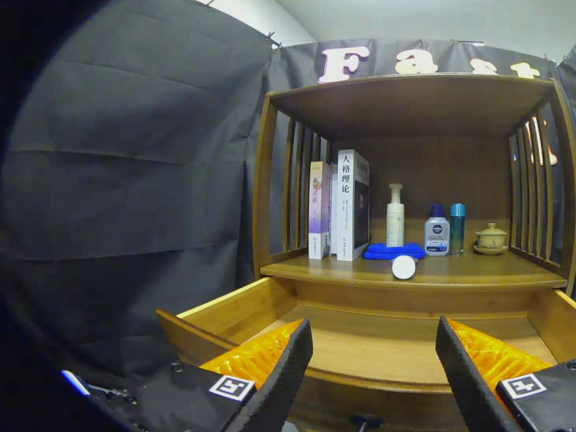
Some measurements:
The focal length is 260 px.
Operator: Checking: how far is the lidded ceramic cup @ <491, 239> from the small blue-capped bottle @ <436, 236>?
[A] 14.0 cm
[B] 22.2 cm
Robot: A
Operator: Is the small blue-capped bottle @ <436, 236> nearer to the point the photo was taken from than the white cylinder @ <403, 266>?
[A] No
[B] Yes
Robot: A
Operator: 20 cm — is the spot at pixel <553, 262> closer than that to the camera?
[A] Yes
[B] No
Robot: B
